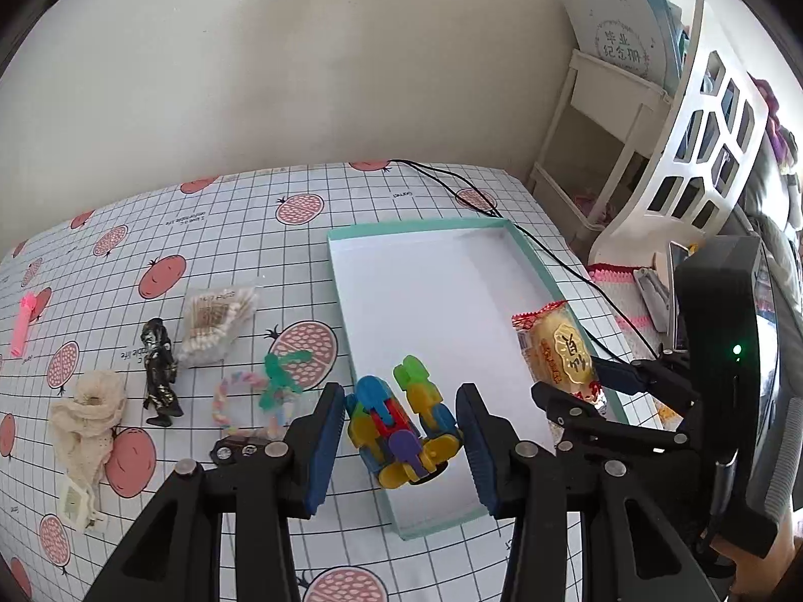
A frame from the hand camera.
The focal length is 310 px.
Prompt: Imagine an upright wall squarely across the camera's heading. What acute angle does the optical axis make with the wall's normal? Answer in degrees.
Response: 52

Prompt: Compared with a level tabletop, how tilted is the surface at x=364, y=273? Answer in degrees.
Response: 0

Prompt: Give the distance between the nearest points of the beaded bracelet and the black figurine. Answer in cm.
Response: 3

